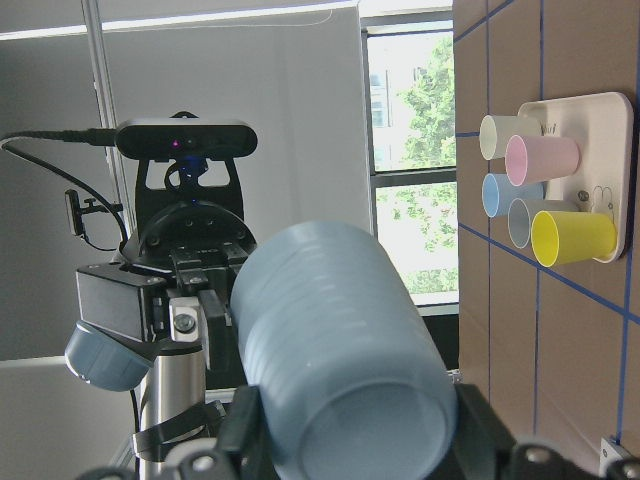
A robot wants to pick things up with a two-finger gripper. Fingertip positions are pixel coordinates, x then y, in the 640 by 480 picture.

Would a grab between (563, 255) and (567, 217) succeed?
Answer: No

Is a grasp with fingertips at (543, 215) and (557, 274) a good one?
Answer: No

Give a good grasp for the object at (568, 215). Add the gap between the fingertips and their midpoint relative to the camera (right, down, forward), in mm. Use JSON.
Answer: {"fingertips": [[562, 203], [569, 270]], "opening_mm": 90, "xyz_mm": [322, 0, 621]}

